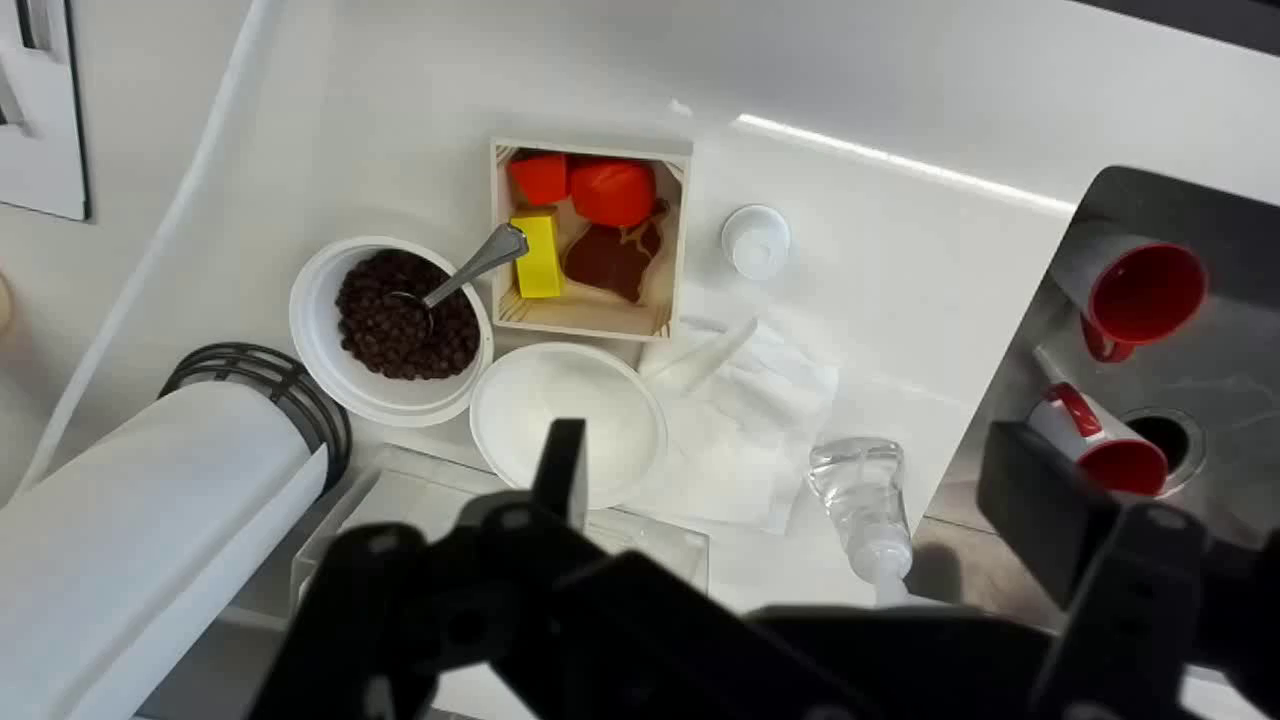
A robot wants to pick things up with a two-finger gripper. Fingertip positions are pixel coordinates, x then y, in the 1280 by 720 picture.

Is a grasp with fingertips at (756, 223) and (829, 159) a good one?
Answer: No

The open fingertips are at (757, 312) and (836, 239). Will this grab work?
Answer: No

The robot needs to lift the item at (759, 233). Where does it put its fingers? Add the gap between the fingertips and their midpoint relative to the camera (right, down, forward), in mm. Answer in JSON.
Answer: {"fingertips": [[708, 246], [802, 228]], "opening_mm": 68, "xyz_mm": [79, -90, 530]}

